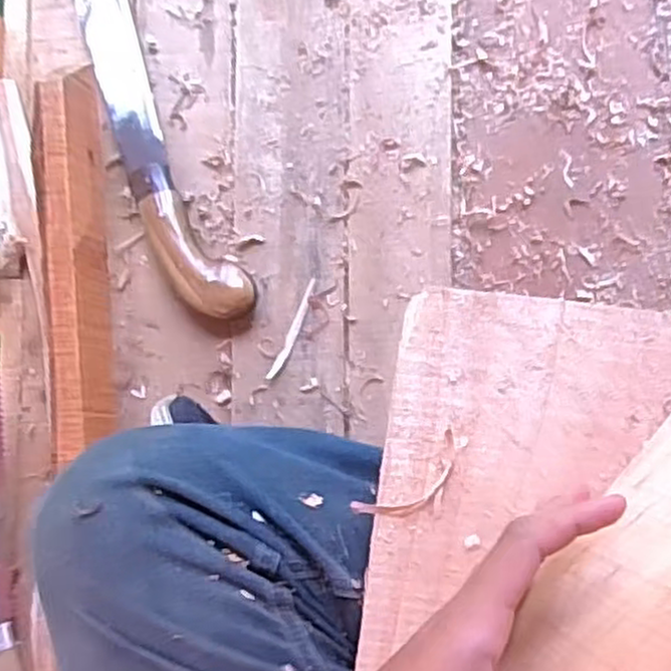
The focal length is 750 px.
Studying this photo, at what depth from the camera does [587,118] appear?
619 millimetres

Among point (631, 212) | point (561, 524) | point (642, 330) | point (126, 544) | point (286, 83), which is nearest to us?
point (561, 524)

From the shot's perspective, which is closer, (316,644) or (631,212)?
(316,644)

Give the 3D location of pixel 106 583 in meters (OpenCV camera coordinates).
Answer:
(-0.105, 0.117, 0.356)

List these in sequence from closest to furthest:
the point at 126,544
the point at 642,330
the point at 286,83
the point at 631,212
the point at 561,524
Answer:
1. the point at 561,524
2. the point at 126,544
3. the point at 642,330
4. the point at 631,212
5. the point at 286,83

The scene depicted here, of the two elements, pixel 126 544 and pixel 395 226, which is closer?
pixel 126 544

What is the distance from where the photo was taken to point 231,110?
0.676 m

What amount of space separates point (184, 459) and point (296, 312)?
0.852 ft

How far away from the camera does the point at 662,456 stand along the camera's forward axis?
33.9 centimetres

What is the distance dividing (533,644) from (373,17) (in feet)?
1.761

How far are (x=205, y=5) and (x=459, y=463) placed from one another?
49.2cm

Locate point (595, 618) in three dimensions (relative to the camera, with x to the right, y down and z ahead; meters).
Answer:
(0.108, 0.118, 0.290)

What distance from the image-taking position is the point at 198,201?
0.661 meters

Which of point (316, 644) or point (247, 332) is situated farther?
point (247, 332)

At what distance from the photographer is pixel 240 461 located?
1.292ft

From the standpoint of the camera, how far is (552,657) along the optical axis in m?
0.290

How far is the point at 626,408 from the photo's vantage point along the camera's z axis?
1.259 ft

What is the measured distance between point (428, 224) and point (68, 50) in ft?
1.099

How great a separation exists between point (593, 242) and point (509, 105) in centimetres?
13.1

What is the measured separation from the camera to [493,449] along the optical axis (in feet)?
1.247

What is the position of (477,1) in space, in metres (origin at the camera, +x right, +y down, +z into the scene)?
(0.121, -0.266, 0.659)

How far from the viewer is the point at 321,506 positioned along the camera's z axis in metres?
0.389

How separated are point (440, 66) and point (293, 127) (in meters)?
0.128
